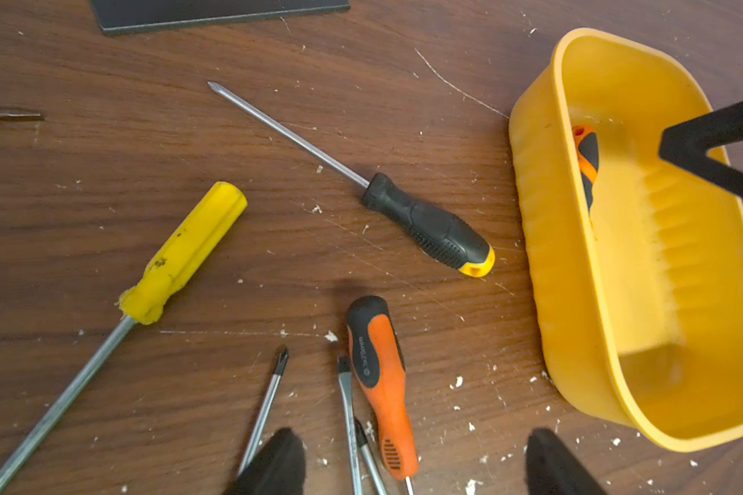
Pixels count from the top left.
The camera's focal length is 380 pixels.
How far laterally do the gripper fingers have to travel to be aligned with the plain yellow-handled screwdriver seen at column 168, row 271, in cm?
10.7 left
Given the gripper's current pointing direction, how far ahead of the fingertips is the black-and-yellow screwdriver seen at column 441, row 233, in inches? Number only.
5.2
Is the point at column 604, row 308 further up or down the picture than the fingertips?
Up.
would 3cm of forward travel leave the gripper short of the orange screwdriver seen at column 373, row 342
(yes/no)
Yes.
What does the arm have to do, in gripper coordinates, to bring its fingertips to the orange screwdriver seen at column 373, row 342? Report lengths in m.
0.018 left, then 0.050 down, then 0.081 forward
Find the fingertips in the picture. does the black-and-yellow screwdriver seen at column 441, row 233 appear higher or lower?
Higher.
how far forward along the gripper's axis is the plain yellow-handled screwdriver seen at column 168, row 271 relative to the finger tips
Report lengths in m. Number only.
0.079
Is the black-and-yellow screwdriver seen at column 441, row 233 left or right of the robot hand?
right
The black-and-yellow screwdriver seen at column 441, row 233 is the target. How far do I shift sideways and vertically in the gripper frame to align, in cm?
1.8 right, then 2.1 down
